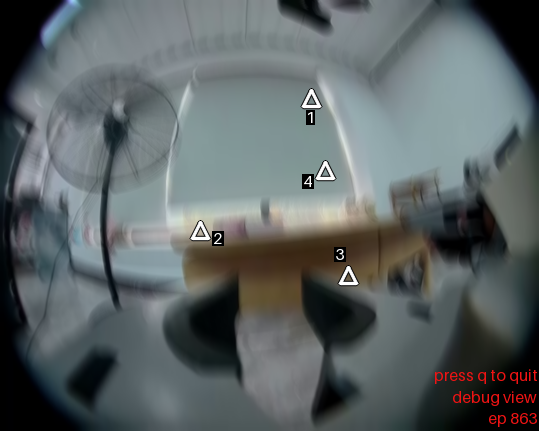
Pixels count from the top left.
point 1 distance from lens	1200 mm
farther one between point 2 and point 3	point 2
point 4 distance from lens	1110 mm
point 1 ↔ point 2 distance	1919 mm
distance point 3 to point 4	1112 mm
